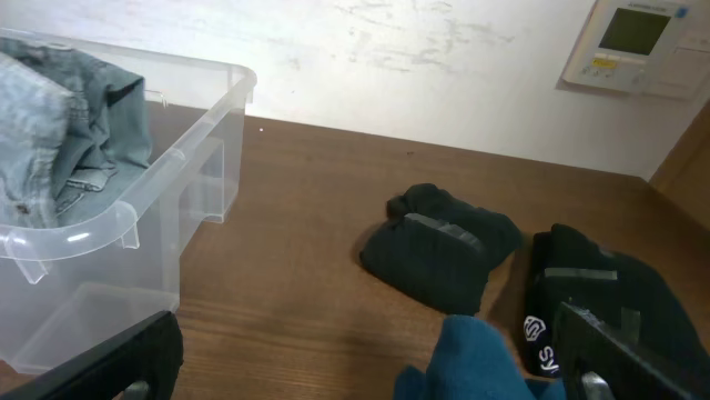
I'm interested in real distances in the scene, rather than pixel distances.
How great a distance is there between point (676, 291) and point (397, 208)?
32.6cm

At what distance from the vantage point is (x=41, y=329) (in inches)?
7.85

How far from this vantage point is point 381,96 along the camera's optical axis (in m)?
0.59

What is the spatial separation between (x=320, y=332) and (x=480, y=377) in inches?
6.01

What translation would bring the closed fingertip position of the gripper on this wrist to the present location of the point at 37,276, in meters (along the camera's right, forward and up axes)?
(-0.132, 0.055, 0.002)

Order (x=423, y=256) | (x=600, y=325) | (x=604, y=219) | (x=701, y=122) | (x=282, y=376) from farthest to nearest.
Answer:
(x=701, y=122) → (x=604, y=219) → (x=423, y=256) → (x=282, y=376) → (x=600, y=325)

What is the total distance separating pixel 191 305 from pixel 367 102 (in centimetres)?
42.5

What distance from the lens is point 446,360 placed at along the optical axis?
0.541 feet

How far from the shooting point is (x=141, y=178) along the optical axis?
18.3 cm

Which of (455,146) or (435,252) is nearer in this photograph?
(435,252)

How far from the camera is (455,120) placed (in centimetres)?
61.3

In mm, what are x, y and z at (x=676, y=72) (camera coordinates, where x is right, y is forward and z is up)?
(508, 558, 197)

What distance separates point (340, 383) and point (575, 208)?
0.45 m

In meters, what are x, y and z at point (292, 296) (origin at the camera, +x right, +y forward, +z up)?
(-0.051, 0.306, -0.083)

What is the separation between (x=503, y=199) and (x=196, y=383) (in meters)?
0.44

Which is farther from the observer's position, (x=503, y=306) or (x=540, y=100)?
(x=540, y=100)

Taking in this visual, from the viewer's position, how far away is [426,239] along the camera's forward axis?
0.34 meters

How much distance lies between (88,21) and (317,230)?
1.602 feet

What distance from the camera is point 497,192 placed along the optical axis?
525 millimetres

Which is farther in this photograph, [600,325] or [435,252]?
[435,252]

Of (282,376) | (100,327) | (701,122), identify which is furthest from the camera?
(701,122)

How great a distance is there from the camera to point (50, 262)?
0.16 meters

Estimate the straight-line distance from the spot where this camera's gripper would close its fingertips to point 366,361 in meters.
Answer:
0.19

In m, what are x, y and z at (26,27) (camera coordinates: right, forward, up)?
(-0.490, 0.538, 0.258)

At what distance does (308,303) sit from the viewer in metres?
0.30

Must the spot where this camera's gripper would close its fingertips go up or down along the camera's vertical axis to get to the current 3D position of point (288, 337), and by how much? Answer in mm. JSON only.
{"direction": "down", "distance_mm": 70}

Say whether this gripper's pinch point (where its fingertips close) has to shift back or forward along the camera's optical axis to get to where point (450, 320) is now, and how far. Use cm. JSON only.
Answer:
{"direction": "forward", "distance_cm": 8.4}
